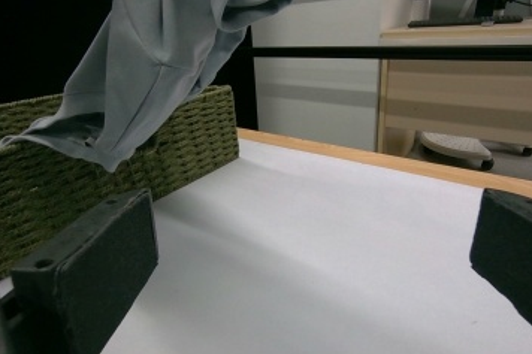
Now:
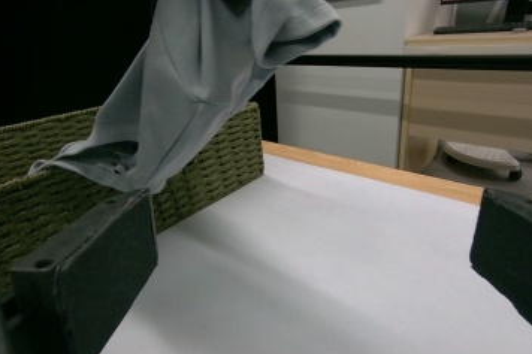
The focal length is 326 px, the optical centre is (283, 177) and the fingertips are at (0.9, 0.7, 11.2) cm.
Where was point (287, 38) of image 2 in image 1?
[245, 3]
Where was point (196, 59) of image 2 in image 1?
[157, 24]
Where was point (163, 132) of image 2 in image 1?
[128, 96]
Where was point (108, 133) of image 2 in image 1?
[77, 105]
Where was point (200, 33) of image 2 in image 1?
[161, 0]
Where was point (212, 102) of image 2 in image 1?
[174, 65]
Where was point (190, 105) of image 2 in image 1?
[153, 68]
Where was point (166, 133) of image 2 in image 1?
[132, 97]
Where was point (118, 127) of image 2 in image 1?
[87, 99]
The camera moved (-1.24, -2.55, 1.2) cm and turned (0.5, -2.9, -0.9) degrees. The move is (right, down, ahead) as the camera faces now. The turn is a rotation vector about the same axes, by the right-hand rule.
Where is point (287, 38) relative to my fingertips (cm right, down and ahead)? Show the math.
Match in image 1: (245, 3)
Lens distortion: small
With the camera's turn undone = (245, 3) rotated by (-0.5, 2.9, 0.9) degrees = (264, 7)
Shift in y = 7 - 38 = -31 px
Pixels from centre = 7 - 177 = -170 px
Depth = (focal length * move down - pixels from centre * move ahead) / shift = (326 * (-2.55) - (-170) * 1.2) / (-31) = (-831.3 - (-204)) / (-31) = -627.3 / (-31) = 20.2 cm
Right of the camera = (x - centre x) * depth / focal length = (287 - 283) * 20.2 / 326 = 0.2 cm
Down from the camera = (y - centre y) * depth / focal length = (38 - 177) * 20.2 / 326 = -8.6 cm
From the fingertips = (right, down, depth) - fingertips = (0.2, -8.6, 20.2) - (0.9, 0.7, 11.2) = (-0.7, -9.3, 9.0) cm
Between the fingers? no
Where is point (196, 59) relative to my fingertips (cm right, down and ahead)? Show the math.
Match in image 1: (157, 24)
Lens distortion: small
With the camera's turn undone = (157, 24) rotated by (-0.5, 2.9, 0.9) degrees = (178, 28)
Shift in y = 28 - 59 = -31 px
Pixels from centre = 28 - 177 = -149 px
Depth = (focal length * move down - pixels from centre * move ahead) / shift = (326 * (-2.55) - (-149) * 1.2) / (-31) = (-831.3 - (-178.8)) / (-31) = -652.5 / (-31) = 21.0 cm
Right of the camera = (x - centre x) * depth / focal length = (196 - 283) * 21.0 / 326 = -5.6 cm
Down from the camera = (y - centre y) * depth / focal length = (59 - 177) * 21.0 / 326 = -7.6 cm
From the fingertips = (right, down, depth) - fingertips = (-5.6, -7.6, 21.0) - (0.9, 0.7, 11.2) = (-6.5, -8.3, 9.8) cm
Between the fingers? no
